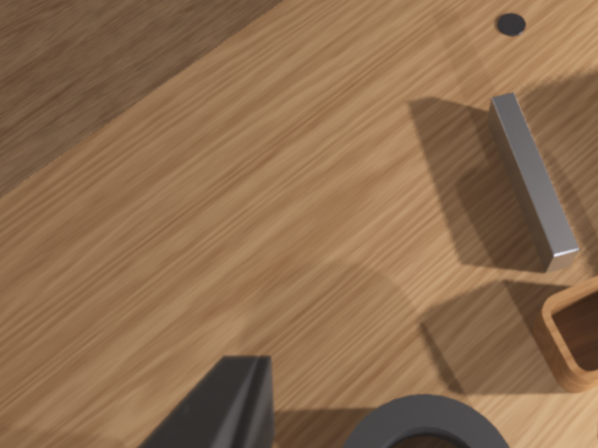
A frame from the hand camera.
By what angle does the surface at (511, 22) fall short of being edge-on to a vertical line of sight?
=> 90°
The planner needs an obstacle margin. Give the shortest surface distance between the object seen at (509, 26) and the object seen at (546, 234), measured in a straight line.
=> 8.4cm
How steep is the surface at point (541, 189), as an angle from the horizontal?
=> 0°
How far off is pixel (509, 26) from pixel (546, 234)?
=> 21.9cm
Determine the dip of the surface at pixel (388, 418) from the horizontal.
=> 0°
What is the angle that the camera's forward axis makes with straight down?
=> 24°
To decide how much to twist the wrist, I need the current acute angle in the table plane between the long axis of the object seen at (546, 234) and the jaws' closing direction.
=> 76°
